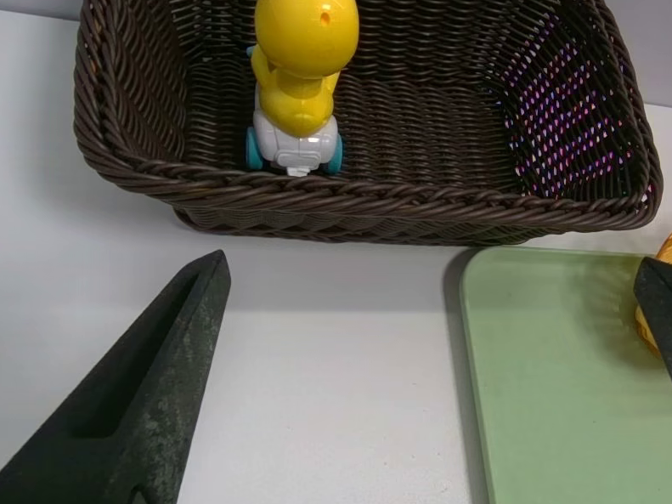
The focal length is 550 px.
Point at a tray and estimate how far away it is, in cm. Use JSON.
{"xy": [606, 500], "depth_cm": 32.1}
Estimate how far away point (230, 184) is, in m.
0.235
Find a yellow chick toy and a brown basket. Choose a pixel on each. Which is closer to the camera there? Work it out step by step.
Yellow chick toy: pixel (307, 11), depth ≈ 25.9 cm
Brown basket: pixel (500, 155), depth ≈ 40.2 cm
Comparison: 25.9 < 40.2
Closer to the camera: yellow chick toy
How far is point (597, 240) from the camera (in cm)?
41.0
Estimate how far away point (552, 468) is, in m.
0.321
